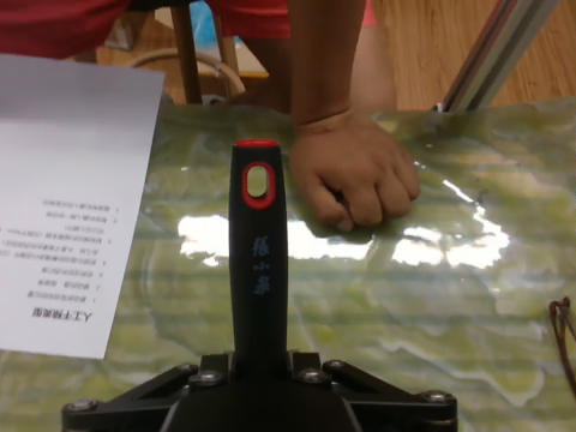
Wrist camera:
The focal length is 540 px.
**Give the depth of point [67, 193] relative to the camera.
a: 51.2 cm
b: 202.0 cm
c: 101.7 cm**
a

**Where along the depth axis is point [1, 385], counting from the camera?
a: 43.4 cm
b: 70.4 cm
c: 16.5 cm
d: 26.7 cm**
a

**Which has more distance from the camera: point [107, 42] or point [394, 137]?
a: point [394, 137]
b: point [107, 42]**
b

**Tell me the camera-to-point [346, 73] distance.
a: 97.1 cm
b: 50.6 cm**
b

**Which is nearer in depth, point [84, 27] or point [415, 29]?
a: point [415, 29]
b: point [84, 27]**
b

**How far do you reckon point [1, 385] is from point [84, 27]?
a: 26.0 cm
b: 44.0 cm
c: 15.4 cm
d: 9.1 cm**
b

